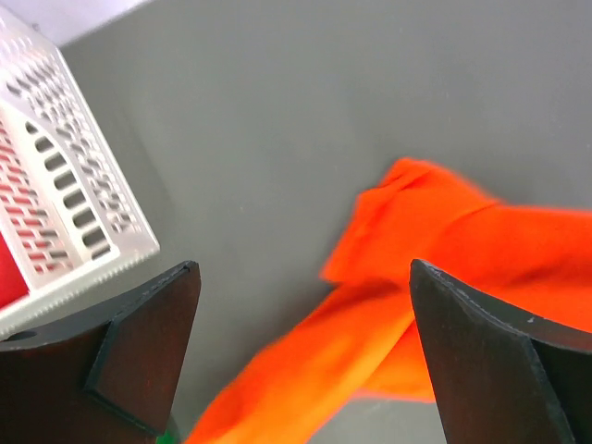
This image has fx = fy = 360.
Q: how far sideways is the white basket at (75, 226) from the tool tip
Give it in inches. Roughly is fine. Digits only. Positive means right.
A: -10
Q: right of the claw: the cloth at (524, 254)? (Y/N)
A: Y
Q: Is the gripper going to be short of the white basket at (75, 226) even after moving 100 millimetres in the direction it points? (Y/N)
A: Y
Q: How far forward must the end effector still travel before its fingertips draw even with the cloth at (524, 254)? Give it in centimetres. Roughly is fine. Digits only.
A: 11
